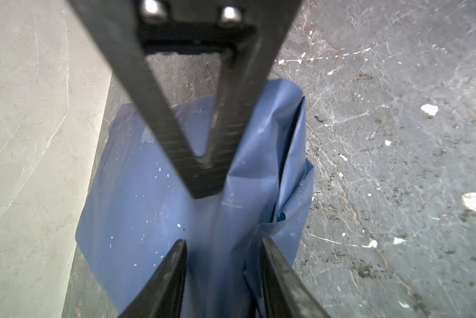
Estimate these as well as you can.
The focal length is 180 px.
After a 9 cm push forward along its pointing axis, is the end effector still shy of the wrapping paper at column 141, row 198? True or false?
false
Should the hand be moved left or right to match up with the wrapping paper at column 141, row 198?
left
